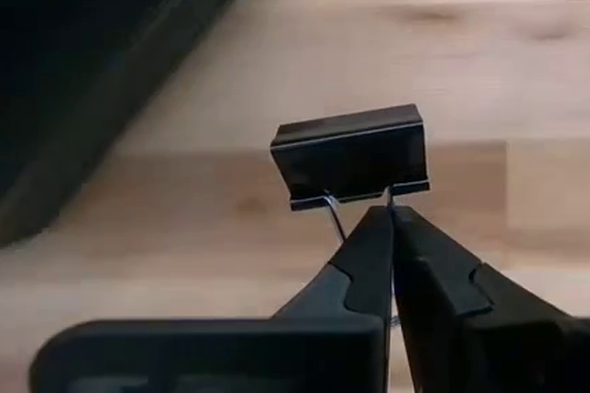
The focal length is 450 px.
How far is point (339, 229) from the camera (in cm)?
14.4
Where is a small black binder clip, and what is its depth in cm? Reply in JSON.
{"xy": [349, 155], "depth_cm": 11.1}
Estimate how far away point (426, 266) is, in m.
0.073
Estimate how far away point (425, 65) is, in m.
0.140
